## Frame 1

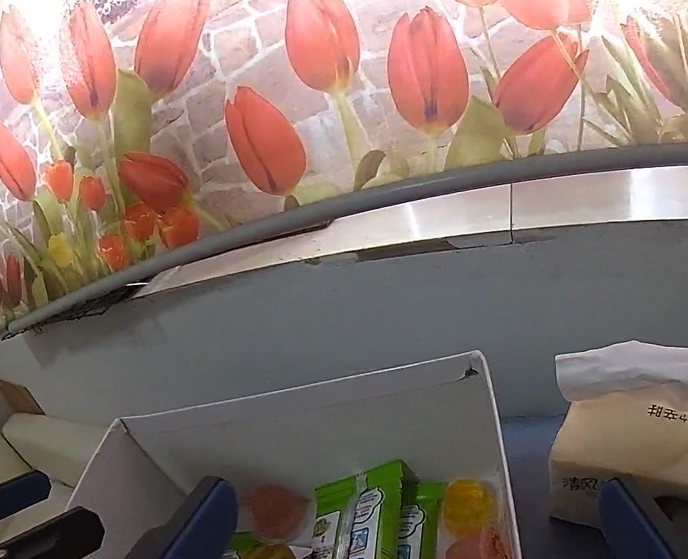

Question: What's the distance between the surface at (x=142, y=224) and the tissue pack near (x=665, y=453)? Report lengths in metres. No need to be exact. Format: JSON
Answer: {"answer_m": 0.49}

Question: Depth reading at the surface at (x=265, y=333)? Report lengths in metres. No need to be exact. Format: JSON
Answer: {"answer_m": 0.49}

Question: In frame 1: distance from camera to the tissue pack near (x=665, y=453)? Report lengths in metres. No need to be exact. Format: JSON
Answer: {"answer_m": 0.17}

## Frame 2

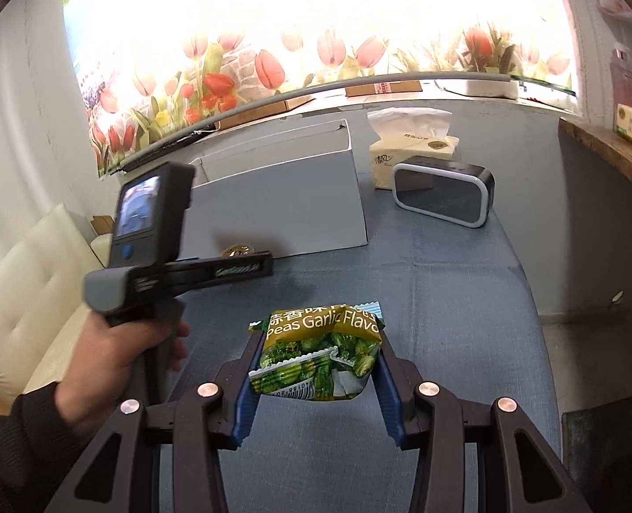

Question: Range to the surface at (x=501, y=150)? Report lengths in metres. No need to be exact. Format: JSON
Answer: {"answer_m": 0.46}

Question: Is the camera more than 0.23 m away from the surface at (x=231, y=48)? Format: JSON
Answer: {"answer": true}

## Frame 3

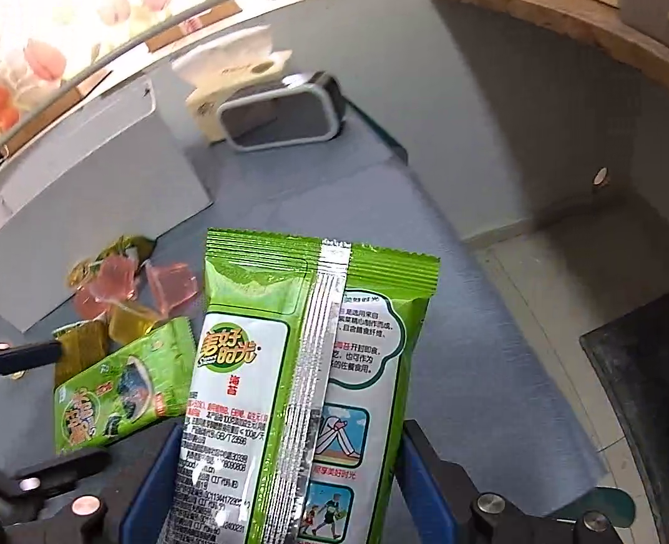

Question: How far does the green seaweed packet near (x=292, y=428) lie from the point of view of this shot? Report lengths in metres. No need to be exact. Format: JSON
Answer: {"answer_m": 0.09}

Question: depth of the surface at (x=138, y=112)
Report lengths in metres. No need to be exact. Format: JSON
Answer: {"answer_m": 0.45}

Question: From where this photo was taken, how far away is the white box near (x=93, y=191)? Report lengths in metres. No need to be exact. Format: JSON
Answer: {"answer_m": 0.31}

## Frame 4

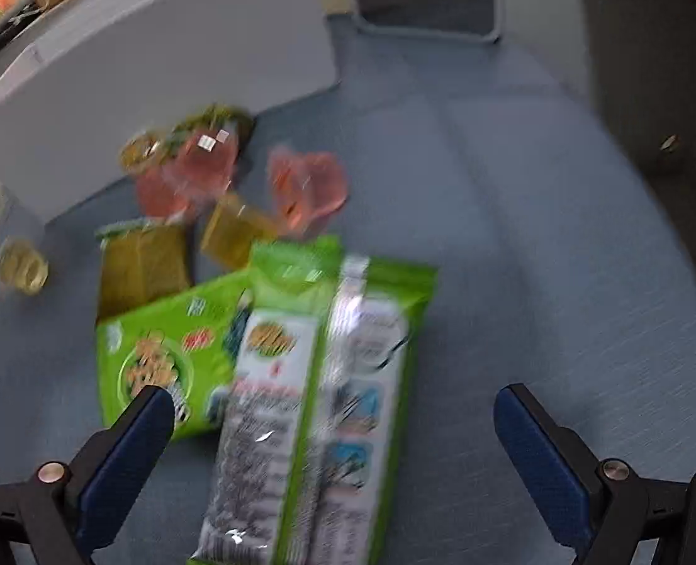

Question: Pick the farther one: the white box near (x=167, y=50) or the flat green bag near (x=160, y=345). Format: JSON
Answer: {"answer": "white box"}

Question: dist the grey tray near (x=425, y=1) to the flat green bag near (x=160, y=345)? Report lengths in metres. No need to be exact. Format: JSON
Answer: {"answer_m": 0.33}

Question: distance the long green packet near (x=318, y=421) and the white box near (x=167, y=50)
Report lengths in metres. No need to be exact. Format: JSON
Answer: {"answer_m": 0.24}

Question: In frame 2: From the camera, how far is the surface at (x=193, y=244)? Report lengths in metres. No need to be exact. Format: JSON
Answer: {"answer_m": 0.34}

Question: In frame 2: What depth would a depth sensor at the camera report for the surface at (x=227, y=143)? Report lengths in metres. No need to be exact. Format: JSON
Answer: {"answer_m": 0.65}

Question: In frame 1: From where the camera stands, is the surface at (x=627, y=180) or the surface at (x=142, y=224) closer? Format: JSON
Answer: {"answer": "surface at (x=627, y=180)"}

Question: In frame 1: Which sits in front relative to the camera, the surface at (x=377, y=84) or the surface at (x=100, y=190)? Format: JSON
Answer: {"answer": "surface at (x=377, y=84)"}

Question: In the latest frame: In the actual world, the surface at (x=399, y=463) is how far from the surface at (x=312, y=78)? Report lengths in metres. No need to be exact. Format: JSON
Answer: {"answer_m": 0.26}

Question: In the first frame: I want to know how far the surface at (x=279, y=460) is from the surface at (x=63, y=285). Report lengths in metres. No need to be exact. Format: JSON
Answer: {"answer_m": 0.42}

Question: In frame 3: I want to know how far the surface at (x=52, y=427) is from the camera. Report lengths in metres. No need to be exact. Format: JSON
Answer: {"answer_m": 0.24}

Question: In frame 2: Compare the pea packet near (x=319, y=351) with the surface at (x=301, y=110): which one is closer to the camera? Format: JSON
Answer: {"answer": "pea packet near (x=319, y=351)"}

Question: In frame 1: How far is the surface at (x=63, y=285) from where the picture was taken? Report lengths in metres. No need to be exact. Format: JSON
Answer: {"answer_m": 0.51}

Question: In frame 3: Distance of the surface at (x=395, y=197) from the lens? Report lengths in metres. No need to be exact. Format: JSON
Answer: {"answer_m": 0.31}

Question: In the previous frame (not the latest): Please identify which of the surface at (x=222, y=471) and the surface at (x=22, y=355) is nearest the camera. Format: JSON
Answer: {"answer": "surface at (x=222, y=471)"}

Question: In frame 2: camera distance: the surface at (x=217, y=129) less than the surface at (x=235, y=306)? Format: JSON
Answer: {"answer": false}

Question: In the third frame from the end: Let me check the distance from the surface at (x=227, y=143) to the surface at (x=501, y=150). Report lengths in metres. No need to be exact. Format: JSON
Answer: {"answer_m": 0.67}

